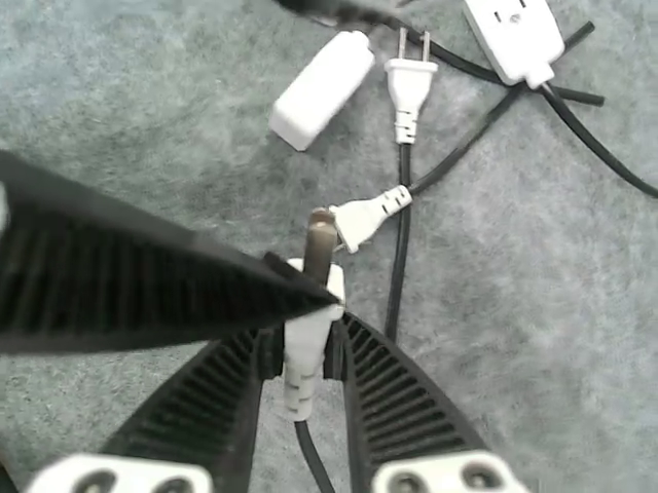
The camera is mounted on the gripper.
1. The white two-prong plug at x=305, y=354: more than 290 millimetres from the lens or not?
no
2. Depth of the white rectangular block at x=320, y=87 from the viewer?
around 195 millimetres
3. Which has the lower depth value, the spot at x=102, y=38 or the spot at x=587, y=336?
the spot at x=102, y=38
